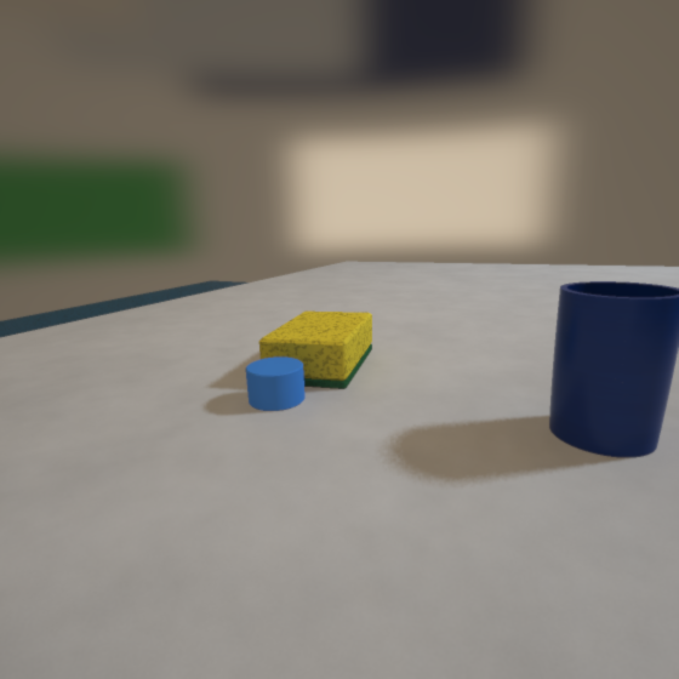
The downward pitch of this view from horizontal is 15°.
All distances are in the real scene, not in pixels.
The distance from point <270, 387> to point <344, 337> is 6.7 centimeters.
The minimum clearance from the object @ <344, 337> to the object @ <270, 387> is 0.7 centimeters.
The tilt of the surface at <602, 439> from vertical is 2°.
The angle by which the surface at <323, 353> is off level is 90°.
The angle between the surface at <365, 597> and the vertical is 90°.
